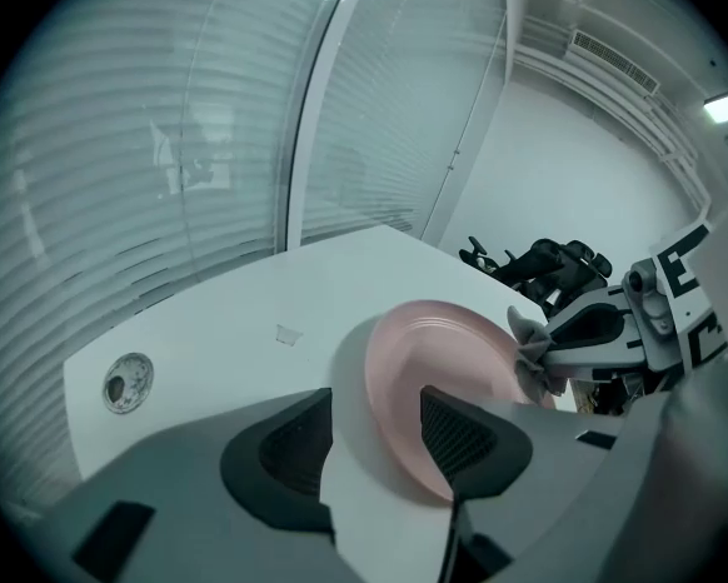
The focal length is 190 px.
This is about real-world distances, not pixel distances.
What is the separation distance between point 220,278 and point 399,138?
0.557m

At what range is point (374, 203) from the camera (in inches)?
21.57

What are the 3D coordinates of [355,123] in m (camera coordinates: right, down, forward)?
(-0.021, -0.341, 0.311)

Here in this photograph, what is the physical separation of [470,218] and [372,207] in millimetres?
1784

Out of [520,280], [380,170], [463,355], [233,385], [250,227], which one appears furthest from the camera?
[520,280]

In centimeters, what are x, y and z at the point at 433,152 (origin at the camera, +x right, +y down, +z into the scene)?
(28.9, -60.1, 67.4)

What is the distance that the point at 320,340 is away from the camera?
7.85 inches

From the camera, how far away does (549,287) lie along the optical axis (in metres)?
1.267

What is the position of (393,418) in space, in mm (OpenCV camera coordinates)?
(24, 109, 142)

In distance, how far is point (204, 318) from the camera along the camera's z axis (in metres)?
0.180

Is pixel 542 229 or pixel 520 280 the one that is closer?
pixel 520 280

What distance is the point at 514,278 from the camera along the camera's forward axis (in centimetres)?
120.1

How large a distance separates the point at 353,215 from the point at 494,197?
1.930 m

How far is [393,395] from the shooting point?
160 mm

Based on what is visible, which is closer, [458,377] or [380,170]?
[458,377]

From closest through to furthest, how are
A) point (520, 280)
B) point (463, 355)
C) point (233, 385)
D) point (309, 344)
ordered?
point (233, 385) < point (309, 344) < point (463, 355) < point (520, 280)

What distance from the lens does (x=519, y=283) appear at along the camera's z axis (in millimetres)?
1229

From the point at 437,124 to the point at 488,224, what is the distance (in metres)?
1.600

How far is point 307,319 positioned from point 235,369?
0.309 ft

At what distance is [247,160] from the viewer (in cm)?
21.1

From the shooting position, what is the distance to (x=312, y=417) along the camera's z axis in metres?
0.070

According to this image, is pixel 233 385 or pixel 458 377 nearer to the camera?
pixel 233 385
